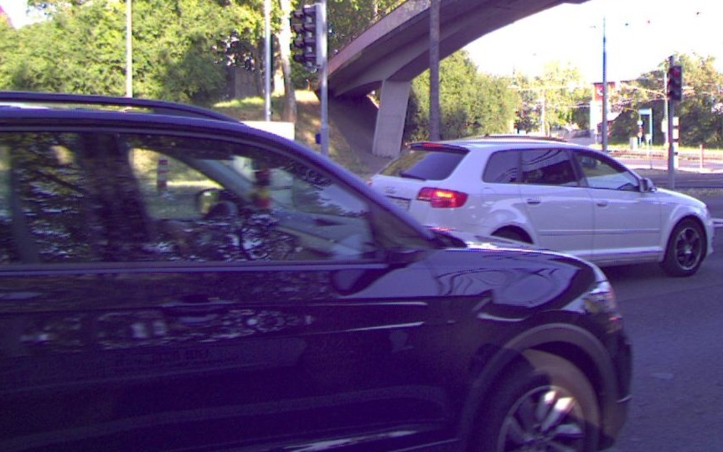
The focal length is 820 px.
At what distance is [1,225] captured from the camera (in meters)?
3.58

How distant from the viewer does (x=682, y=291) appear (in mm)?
8050

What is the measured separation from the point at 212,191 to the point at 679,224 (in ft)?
20.9

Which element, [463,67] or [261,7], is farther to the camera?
[463,67]

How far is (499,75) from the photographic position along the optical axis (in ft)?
172

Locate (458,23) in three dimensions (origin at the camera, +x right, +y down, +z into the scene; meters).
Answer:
(3.84, -7.67, 31.68)

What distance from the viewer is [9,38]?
3766cm

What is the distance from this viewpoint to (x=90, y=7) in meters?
37.5

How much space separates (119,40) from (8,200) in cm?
3584

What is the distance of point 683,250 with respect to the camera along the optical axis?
29.0ft

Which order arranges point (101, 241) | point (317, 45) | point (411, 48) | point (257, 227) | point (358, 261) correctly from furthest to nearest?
point (411, 48) > point (317, 45) > point (257, 227) > point (358, 261) > point (101, 241)

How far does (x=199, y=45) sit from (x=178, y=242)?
37.0m

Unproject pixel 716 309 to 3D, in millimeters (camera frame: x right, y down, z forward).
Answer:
(3230, 733, 7327)

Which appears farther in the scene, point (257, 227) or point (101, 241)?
point (257, 227)

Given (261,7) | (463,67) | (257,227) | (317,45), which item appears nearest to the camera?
(257,227)

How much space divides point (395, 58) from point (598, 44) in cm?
991

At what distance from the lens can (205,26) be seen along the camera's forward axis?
126 feet

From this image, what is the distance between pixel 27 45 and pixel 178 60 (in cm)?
631

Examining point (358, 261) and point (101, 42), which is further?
point (101, 42)

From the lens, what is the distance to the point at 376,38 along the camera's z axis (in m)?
38.5

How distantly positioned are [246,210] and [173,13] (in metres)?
39.0

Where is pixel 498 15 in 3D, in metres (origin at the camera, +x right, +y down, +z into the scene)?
(5.21, -7.63, 30.31)

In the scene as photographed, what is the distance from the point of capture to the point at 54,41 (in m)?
37.0
